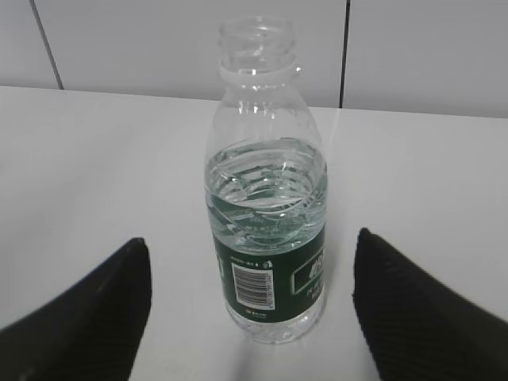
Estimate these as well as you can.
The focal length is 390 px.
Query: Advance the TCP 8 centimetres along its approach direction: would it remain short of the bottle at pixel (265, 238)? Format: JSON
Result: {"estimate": false}
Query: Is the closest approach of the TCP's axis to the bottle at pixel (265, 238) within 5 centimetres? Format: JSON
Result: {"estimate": true}
